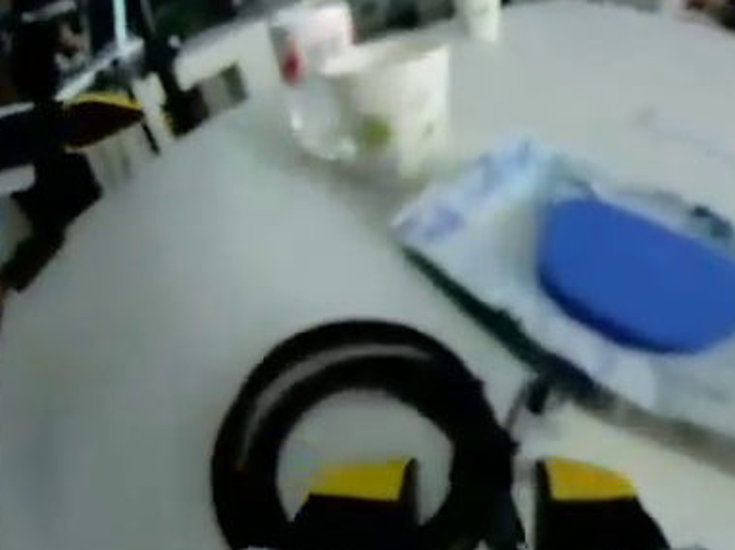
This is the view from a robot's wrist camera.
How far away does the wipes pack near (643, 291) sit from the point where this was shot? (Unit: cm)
About 13.4 centimeters.

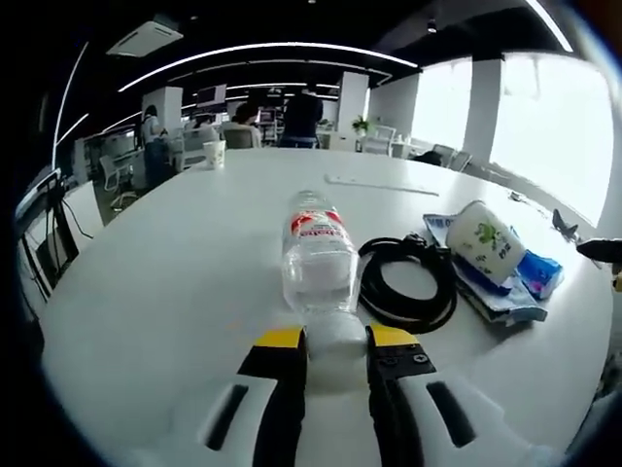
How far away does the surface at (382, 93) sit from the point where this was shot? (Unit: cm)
About 472.6 centimeters.

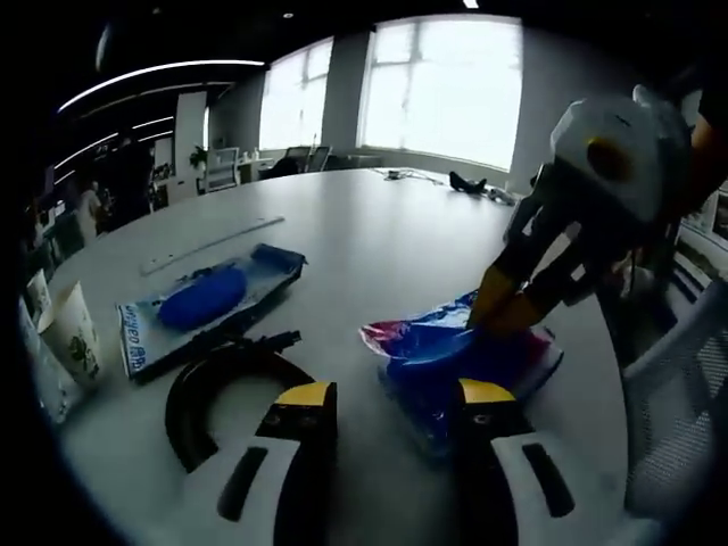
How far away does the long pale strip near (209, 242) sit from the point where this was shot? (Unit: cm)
About 31.5 centimeters.

